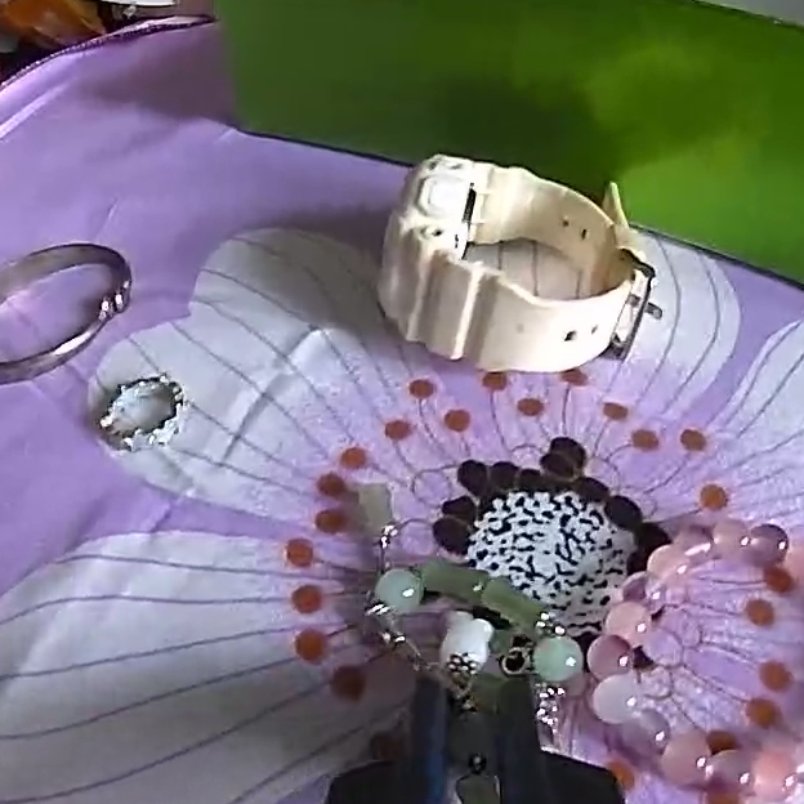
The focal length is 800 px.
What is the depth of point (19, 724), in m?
0.13
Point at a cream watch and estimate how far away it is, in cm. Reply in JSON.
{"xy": [456, 304], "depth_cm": 16.6}
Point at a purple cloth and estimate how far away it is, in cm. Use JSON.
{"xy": [26, 648], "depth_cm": 14.1}
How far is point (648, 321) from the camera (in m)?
0.20
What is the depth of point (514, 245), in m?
0.22
